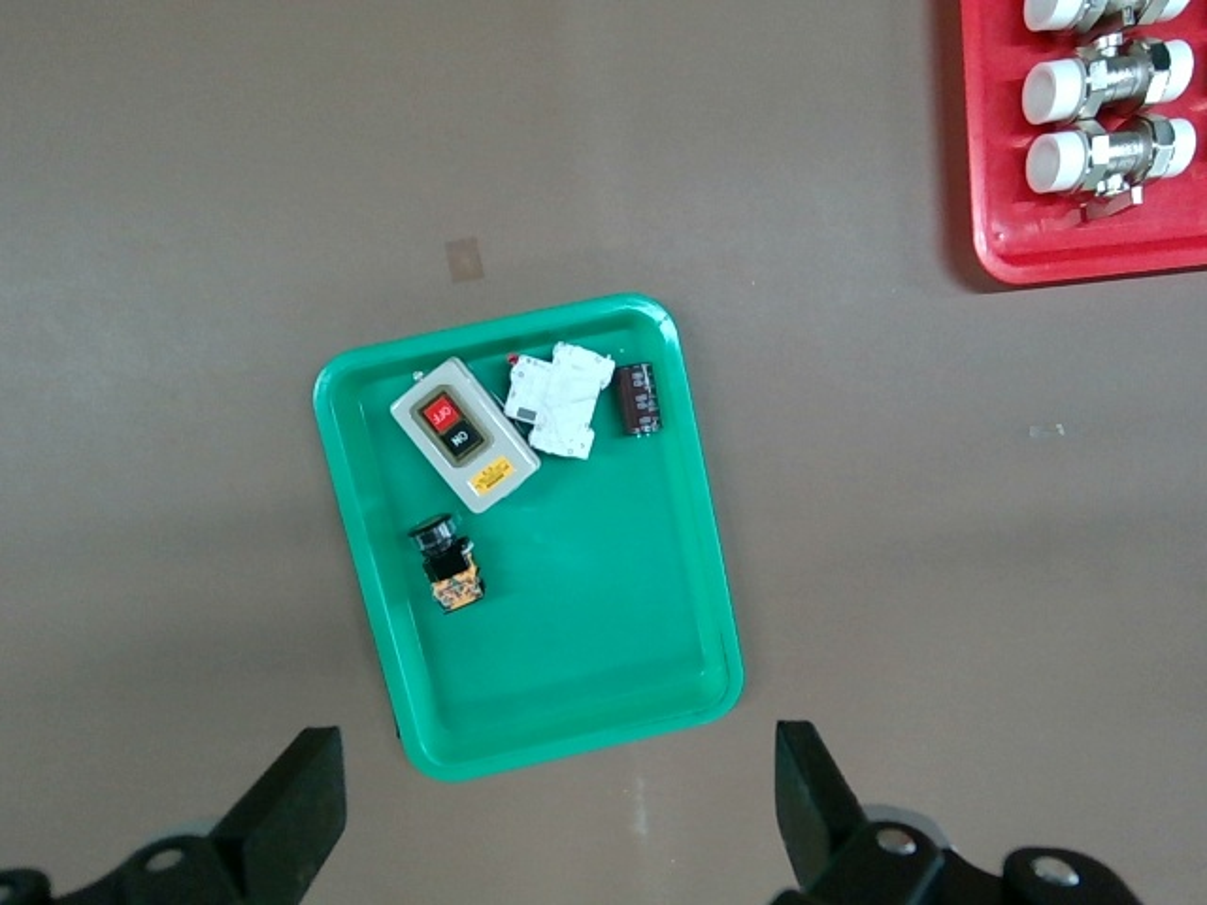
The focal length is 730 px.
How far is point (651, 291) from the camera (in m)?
0.545
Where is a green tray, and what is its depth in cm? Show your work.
Location: (596, 641)
Endpoints: (485, 324), (582, 750)
Apparent size = sqrt((582 - 485)^2 + (750 - 324)^2) = 437 px
True size ≈ 32.8 cm
Distance = focal length * true size / apparent size = 730 * 32.8 / 437 = 54.8 cm
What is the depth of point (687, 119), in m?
0.530
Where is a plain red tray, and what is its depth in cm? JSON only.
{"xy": [1032, 236], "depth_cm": 56.0}
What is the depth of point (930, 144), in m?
0.546
